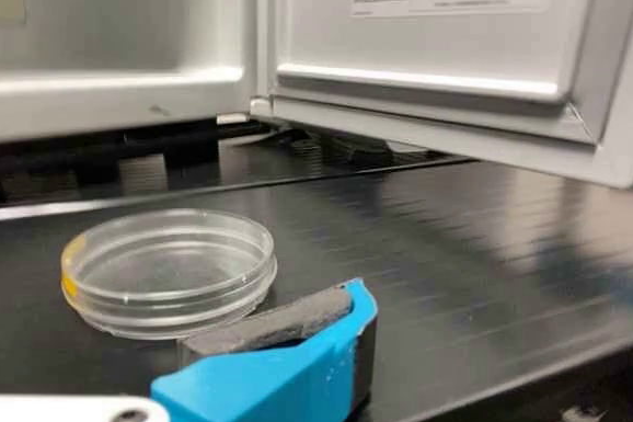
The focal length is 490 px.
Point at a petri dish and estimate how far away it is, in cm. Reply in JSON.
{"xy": [174, 273], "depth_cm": 23.2}
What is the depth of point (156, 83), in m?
0.414
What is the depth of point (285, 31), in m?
0.435
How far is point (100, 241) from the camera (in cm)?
23.3
